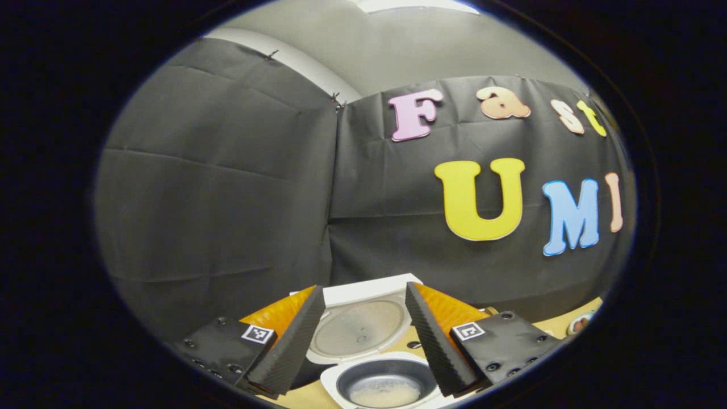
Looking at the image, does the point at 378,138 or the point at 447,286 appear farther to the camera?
the point at 378,138

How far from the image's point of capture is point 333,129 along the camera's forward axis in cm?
102.4

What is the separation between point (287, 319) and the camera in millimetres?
88

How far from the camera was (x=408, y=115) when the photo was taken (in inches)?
31.22

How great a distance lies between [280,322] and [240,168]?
0.64 m

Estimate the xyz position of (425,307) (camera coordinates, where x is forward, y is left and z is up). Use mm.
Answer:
(101, -42, -79)

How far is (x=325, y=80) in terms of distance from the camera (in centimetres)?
199.2

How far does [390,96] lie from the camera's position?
88.7 cm

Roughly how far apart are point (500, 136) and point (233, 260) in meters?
1.13

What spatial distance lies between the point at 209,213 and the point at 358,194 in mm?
641

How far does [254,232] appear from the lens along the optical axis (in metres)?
0.56

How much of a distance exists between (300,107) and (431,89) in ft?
2.36

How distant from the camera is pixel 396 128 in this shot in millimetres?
822

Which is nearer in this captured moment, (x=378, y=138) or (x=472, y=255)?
(x=472, y=255)

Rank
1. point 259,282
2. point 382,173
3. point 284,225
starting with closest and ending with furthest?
point 259,282
point 284,225
point 382,173

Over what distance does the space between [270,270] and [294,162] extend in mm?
534

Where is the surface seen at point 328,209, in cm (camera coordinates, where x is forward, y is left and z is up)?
(91.0, 18.7, -1.8)

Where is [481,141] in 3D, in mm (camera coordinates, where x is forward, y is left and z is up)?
(579, -471, 296)

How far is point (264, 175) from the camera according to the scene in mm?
617

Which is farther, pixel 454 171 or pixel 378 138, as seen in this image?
pixel 378 138

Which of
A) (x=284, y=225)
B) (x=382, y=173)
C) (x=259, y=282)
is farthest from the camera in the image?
(x=382, y=173)

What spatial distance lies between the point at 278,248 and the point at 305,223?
189 millimetres

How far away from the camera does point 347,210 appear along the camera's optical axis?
0.87 metres
